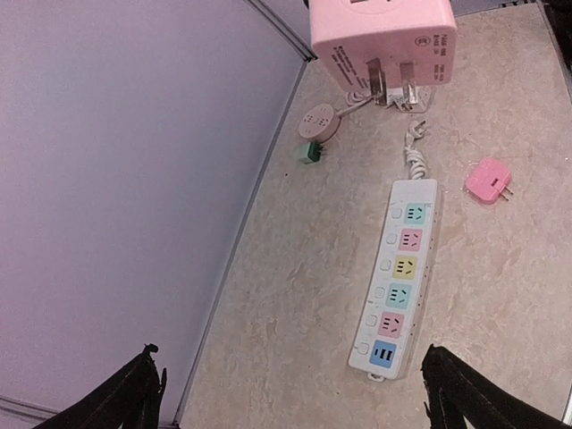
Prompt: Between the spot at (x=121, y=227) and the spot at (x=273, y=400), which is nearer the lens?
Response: spot at (x=273, y=400)

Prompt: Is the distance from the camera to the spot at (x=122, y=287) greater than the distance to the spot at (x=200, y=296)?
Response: No.

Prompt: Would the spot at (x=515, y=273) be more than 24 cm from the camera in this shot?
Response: Yes.

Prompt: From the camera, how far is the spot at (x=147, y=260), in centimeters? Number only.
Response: 63.7

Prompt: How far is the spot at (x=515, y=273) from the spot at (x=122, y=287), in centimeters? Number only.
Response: 70.1

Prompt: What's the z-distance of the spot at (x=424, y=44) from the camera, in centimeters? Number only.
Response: 10.5

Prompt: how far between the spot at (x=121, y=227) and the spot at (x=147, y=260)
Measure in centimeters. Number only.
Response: 9.2

